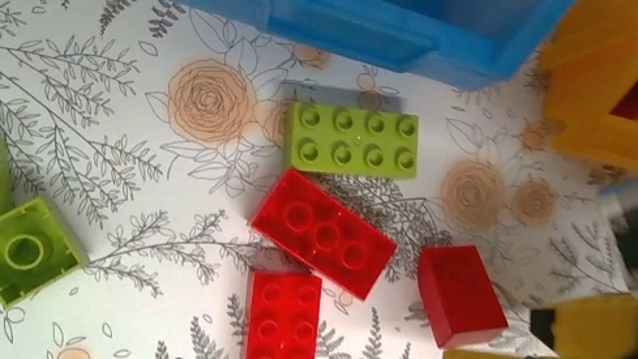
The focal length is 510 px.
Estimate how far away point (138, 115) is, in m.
0.229
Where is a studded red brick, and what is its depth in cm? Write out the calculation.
Position in the image: (279, 324)
Opposite edges: (245, 342), (315, 349)
Span in the image = sqrt((315 - 245)**2 + (349 - 342)**2) = 70 px
True span ~ 3.2 cm
Distance from the camera = focal length * true span / span in the image = 510 * 3.2 / 70 = 23.3 cm
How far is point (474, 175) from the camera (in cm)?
28.4
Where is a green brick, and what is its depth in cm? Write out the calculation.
Position in the image: (354, 139)
Opposite edges: (286, 135), (416, 147)
Span in the image = sqrt((416 - 286)**2 + (147 - 135)**2) = 131 px
True span ~ 6.5 cm
Distance from the camera = focal length * true span / span in the image = 510 * 6.5 / 131 = 25.3 cm
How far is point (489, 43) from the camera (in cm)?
22.7
